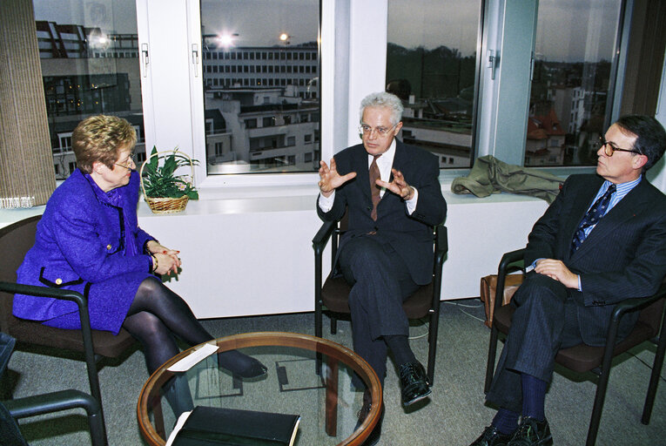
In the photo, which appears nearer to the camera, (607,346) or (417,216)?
(607,346)

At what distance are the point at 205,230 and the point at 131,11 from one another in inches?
50.0

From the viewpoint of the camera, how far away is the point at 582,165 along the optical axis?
3791mm

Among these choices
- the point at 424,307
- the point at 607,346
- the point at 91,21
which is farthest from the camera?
the point at 91,21

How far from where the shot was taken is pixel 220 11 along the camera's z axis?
3.01m

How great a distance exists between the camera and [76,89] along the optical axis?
2.96 metres

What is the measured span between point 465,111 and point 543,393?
7.06 ft

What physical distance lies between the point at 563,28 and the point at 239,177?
2421 mm

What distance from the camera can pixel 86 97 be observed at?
299 cm

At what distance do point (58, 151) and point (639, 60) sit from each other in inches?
140

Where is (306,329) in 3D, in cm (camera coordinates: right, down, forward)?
(-16, 63, 313)

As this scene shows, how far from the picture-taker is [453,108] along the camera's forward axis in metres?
3.61

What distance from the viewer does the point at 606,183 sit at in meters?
2.24

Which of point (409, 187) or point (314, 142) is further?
point (314, 142)

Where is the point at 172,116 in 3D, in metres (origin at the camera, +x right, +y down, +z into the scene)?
(-0.91, -0.61, 3.02)

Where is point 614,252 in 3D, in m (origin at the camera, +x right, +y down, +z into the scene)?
(1.11, 0.12, 2.09)

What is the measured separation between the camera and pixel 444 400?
2.42 metres

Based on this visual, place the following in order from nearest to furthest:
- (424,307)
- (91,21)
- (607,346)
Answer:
(607,346) → (424,307) → (91,21)

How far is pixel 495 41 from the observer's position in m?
3.39

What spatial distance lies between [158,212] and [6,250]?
83cm

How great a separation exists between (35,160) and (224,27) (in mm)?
1245

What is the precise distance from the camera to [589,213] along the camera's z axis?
224 cm

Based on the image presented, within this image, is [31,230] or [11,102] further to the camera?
[11,102]
